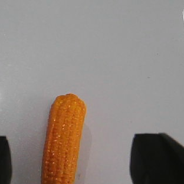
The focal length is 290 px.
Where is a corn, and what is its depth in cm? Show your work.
Pixel: (64, 150)
Edges: (43, 148), (79, 154)
Size in pixels = √((79 - 43)² + (154 - 148)²) = 36 px
True size ≈ 4.2 cm
Depth = focal length × true size / size in pixels = 290 × 4.2 / 36 = 33.8 cm
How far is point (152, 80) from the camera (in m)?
0.445
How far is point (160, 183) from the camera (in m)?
0.090
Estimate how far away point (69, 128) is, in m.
0.348
